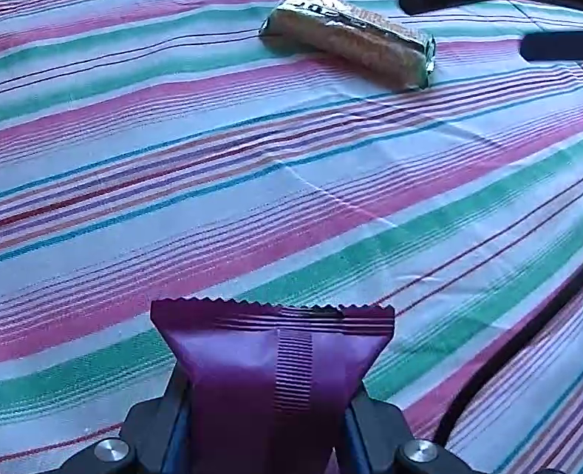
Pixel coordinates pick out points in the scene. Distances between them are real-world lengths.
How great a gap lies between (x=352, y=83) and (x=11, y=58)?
194mm

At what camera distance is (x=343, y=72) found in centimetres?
25.2

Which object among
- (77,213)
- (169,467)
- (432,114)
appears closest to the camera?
(169,467)

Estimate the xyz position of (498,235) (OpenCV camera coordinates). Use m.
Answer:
(0.100, -0.001, 0.204)

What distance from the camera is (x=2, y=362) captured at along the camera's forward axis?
121 millimetres

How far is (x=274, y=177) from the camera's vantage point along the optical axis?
0.635 feet

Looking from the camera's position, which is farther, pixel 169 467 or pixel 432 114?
pixel 432 114

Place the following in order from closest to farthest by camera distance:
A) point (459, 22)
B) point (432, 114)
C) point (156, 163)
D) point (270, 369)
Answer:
point (270, 369)
point (156, 163)
point (432, 114)
point (459, 22)

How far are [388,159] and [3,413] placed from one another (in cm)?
19.5

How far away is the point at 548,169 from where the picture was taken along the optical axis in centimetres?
24.9

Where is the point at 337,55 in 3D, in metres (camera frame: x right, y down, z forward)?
(0.029, -0.111, 0.261)

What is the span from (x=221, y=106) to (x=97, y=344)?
0.422 feet

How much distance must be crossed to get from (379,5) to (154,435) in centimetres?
34.3

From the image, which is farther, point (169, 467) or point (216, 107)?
point (216, 107)

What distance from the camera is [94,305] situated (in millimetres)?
142

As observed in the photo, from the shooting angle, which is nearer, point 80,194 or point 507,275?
point 80,194

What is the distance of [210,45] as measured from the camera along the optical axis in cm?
24.2

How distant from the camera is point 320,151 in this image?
210 mm

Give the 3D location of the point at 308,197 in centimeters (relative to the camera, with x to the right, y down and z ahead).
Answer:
(0.7, -1.6, 19.1)

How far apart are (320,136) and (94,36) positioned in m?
0.144

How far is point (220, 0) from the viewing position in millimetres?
273

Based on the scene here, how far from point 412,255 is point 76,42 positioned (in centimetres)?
21.1

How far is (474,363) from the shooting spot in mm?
162
